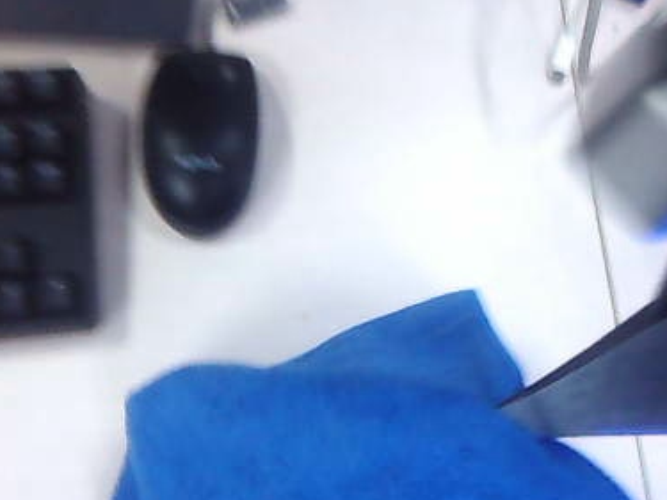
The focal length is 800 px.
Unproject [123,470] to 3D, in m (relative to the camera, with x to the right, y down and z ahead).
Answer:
(-0.102, 0.108, 0.399)

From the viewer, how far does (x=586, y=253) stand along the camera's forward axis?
0.464 meters

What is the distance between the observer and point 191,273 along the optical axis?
0.440m

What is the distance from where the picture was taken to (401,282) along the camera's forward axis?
0.448 metres

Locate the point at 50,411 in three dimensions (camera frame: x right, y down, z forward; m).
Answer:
(-0.139, 0.080, 0.409)

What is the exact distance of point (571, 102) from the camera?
499mm

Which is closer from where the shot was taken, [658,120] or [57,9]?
[658,120]

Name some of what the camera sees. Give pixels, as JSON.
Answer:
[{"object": "rag", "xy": [317, 493]}]

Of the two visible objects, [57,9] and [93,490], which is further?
[57,9]

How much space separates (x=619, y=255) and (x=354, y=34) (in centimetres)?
20.8

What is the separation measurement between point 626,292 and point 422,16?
0.212 m

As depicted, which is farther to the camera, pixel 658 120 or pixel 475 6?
pixel 475 6

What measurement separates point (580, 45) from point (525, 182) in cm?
9.8

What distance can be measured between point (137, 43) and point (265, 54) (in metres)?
0.072

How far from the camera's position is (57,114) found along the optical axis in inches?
16.67

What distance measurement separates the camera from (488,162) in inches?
18.86

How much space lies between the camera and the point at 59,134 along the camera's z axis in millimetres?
419

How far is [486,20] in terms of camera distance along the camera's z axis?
0.515 m
